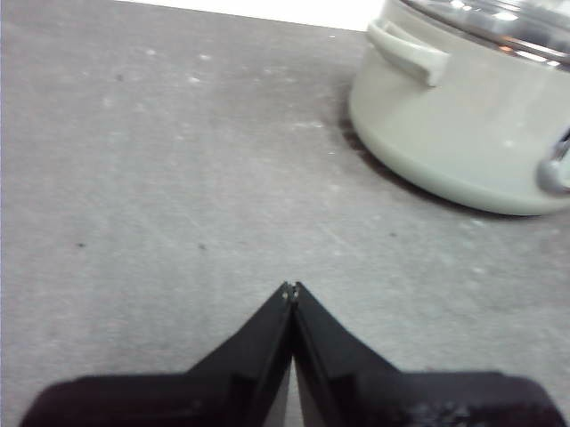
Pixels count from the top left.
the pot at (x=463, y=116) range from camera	29.4 centimeters
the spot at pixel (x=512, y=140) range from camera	28.8 centimeters
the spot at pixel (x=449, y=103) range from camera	29.5 centimeters
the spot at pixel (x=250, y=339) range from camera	9.1 centimeters
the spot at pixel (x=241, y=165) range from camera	34.7 centimeters
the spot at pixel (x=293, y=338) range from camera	11.3 centimeters
